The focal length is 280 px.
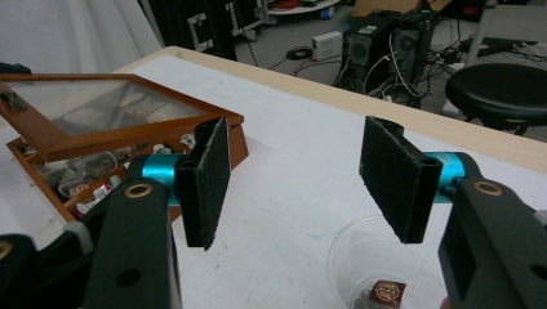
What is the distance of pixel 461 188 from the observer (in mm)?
72

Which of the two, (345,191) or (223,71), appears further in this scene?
(223,71)

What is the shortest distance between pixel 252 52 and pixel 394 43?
1.204m

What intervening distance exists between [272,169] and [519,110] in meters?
0.745

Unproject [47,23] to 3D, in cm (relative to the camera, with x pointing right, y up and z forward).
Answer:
(-120.3, 69.4, 148.1)

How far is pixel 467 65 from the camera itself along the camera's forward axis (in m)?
1.426

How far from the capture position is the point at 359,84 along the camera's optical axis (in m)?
1.600

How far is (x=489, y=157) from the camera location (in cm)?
31.9

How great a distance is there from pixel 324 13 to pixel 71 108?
284.1 cm

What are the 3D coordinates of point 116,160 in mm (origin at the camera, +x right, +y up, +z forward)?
(-180, -7, 321)

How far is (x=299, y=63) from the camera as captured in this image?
2.099 meters

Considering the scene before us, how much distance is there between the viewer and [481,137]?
1.169ft

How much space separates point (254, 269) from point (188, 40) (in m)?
1.862

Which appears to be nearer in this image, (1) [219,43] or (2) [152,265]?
(2) [152,265]

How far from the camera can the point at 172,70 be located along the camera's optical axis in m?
0.609

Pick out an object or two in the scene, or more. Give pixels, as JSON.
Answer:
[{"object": "clear cup", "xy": [381, 271]}]

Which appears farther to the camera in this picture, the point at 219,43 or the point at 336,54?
the point at 336,54

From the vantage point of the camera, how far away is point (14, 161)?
432 millimetres
